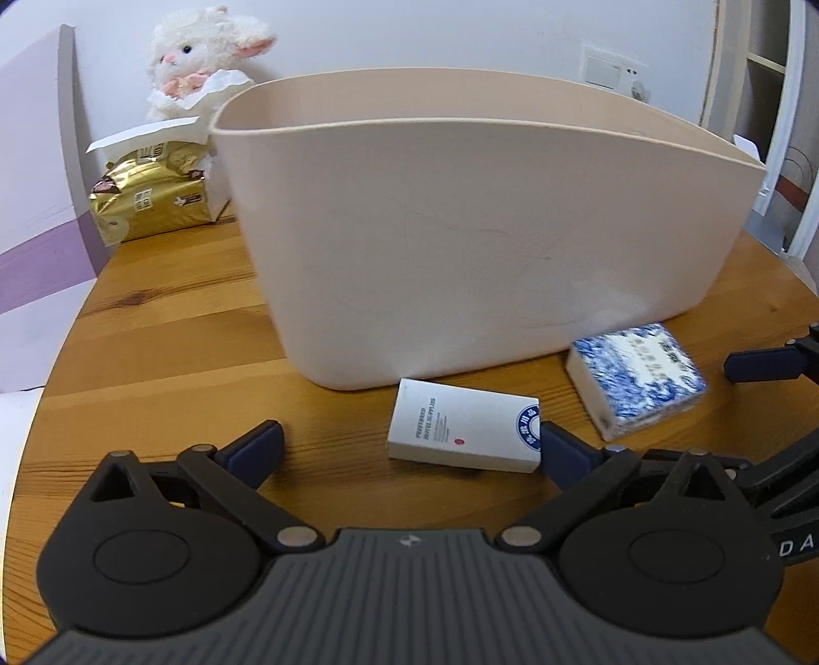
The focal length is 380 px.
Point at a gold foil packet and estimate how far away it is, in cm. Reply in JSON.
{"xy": [151, 202], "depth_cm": 27.1}
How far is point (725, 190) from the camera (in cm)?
12.4
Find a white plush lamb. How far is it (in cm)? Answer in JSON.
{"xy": [202, 62], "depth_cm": 28.7}
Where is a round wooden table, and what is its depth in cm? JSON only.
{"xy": [169, 328], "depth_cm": 20.5}
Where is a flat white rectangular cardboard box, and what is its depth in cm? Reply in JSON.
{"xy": [464, 433], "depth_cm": 14.1}
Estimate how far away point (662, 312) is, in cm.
18.5
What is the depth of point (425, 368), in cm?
16.2
